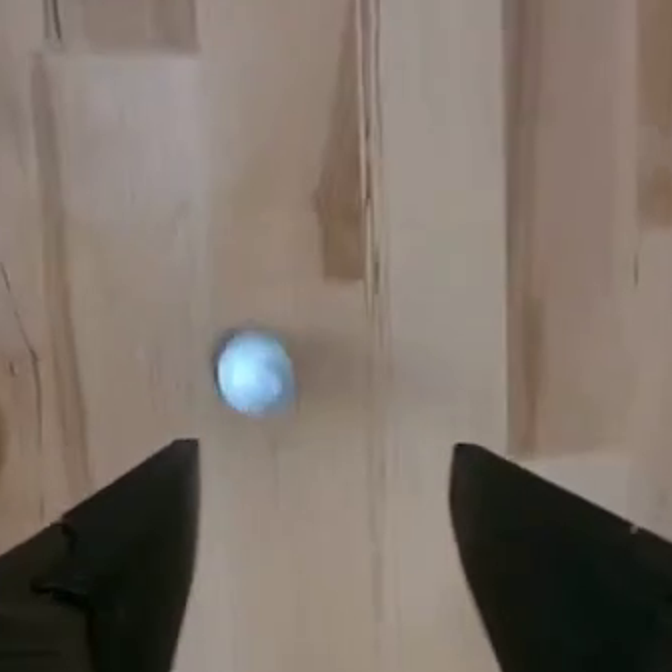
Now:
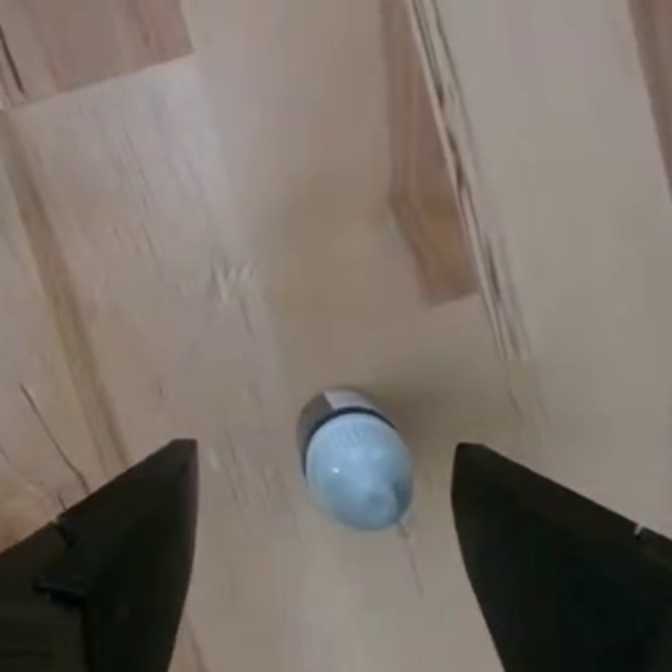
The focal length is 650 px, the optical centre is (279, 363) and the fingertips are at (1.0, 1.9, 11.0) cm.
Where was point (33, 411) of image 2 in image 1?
[6, 289]
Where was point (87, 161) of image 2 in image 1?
[98, 110]
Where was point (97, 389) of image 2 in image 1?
[63, 284]
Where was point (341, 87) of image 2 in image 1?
[298, 110]
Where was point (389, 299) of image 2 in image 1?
[298, 270]
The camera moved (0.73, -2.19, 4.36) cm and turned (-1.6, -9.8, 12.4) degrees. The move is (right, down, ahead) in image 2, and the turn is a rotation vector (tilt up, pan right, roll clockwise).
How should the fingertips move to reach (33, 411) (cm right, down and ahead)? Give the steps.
In image 1: (6, 289)
Lens distortion: small
Corrected for the turn = (6, 289) rotated by (1.6, 9.8, -12.4) degrees = (117, 321)
Parallax in y = 321 - 411 = -90 px
Pixels from centre = 321 - 363 = -42 px
Depth = (focal length · move down - pixels from centre · move ahead) / parallax = (650 · (-2.19) - (-42) · 4.36) / (-90) = (-1423.5 - (-183.12)) / (-90) = -1240.38 / (-90) = 13.8 cm
Right of the camera = (x - centre x) · depth / focal length = (33 - 279) · 13.8 / 650 = -5.2 cm
Down from the camera = (y - centre y) · depth / focal length = (411 - 363) · 13.8 / 650 = 1.0 cm
Offset = (right, down, depth) - fingertips = (-5.2, 1.0, 13.8) - (1.0, 1.9, 11.0) = (-6.2, -0.9, 2.8) cm
Would closing now pinch that exact spot? no
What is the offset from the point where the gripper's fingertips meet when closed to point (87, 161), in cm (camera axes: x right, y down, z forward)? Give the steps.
In image 1: (98, 110)
Lens distortion: small
Corrected for the turn = (98, 110) rotated by (1.6, 9.8, -12.4) degrees = (161, 131)
Parallax in x = 161 - 87 = 74 px
Pixels from centre = 161 - 279 = -118 px
Depth = (focal length · move right - pixels from centre · move ahead) / parallax = (650 · 0.73 - (-118) · 4.36) / 74 = (474.5 - (-514.48)) / 74 = 988.98 / 74 = 13.4 cm
Right of the camera = (x - centre x) · depth / focal length = (87 - 279) · 13.4 / 650 = -4.0 cm
Down from the camera = (y - centre y) · depth / focal length = (161 - 363) · 13.4 / 650 = -4.2 cm
Offset = (right, down, depth) - fingertips = (-4.0, -4.2, 13.4) - (1.0, 1.9, 11.0) = (-5.0, -6.1, 2.4) cm
Would closing now pinch that exact spot? no
